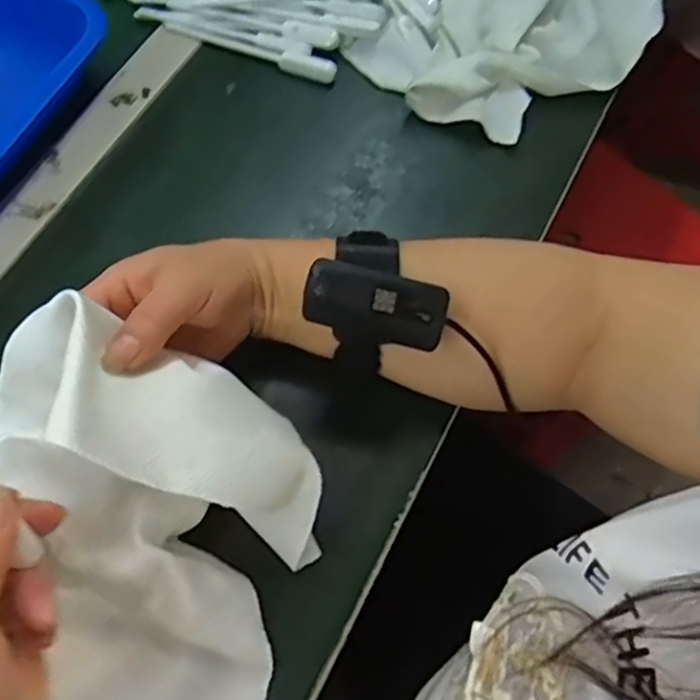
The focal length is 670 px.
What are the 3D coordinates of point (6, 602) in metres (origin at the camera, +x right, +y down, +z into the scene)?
(-0.137, 0.100, 0.263)

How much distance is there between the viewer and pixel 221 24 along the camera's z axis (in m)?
0.506

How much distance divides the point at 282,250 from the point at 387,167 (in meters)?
0.141

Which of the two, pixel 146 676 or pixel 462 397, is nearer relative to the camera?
pixel 146 676

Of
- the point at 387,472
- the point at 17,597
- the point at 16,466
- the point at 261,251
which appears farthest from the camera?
the point at 387,472

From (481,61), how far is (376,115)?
8.2 centimetres

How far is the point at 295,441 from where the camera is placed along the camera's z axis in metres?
0.345

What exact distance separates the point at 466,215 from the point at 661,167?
101.7 centimetres

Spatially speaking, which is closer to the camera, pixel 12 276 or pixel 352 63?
pixel 12 276

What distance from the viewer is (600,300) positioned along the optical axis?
13.75 inches

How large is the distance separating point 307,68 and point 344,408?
0.866ft

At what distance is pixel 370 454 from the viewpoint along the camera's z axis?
0.410 meters

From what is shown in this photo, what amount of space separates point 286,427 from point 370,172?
0.213 meters

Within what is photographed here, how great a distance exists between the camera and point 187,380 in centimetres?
32.2

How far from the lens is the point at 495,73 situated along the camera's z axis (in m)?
0.479

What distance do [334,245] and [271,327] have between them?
0.192 ft

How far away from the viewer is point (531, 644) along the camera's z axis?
0.303 meters

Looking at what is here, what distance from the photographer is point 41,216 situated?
0.445m

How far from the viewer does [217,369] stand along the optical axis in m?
0.341

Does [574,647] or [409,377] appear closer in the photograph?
[574,647]

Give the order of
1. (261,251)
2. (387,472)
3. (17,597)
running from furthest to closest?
(387,472), (261,251), (17,597)

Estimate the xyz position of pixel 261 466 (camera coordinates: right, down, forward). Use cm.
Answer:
(-4.3, 5.6, 32.5)

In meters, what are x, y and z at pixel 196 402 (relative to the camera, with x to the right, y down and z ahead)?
(-0.074, 0.025, 0.320)
